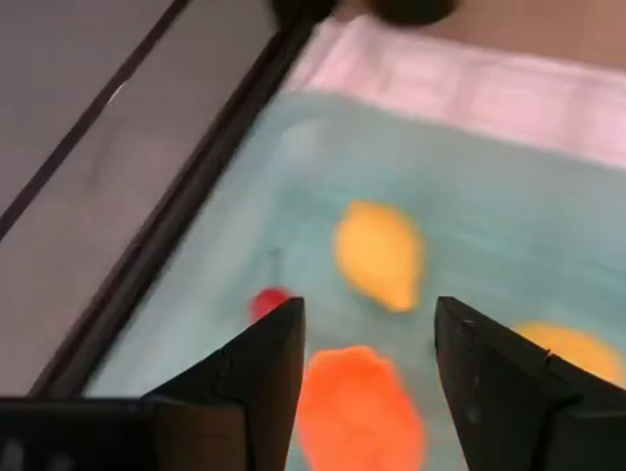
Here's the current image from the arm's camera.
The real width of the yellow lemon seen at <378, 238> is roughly 0.043 metres.
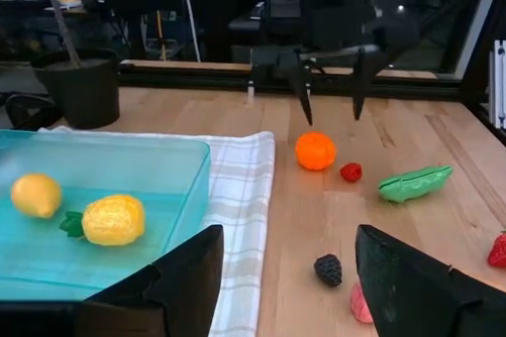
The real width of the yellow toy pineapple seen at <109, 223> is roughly 0.040 metres.
